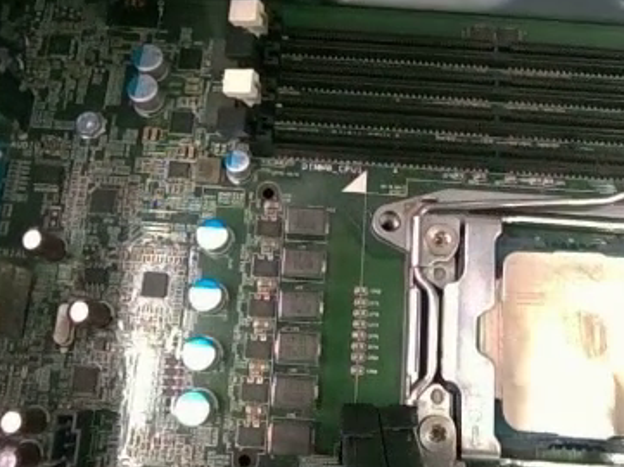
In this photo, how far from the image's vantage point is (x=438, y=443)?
6.42 inches

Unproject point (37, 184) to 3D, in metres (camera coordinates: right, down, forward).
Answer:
(-0.072, -0.013, 0.182)

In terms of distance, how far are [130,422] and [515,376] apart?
93mm

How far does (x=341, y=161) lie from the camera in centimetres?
18.3

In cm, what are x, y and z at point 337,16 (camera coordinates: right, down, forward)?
(0.7, -6.2, 19.0)

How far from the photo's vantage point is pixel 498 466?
164mm

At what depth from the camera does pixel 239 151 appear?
17.5 cm

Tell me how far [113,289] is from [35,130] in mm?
49

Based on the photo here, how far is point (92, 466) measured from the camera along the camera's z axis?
0.552ft

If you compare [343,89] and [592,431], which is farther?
[343,89]

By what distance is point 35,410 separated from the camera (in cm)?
16.7

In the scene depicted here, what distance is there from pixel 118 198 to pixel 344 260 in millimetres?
61

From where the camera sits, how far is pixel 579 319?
0.546ft

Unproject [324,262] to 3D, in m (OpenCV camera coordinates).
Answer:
(0.003, 0.007, 0.172)

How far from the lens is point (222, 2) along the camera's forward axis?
0.192m

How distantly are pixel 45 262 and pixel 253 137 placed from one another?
6.2cm

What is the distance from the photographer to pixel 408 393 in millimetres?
167

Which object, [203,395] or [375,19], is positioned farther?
[375,19]

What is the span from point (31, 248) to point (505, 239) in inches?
4.59

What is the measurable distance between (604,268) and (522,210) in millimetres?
24
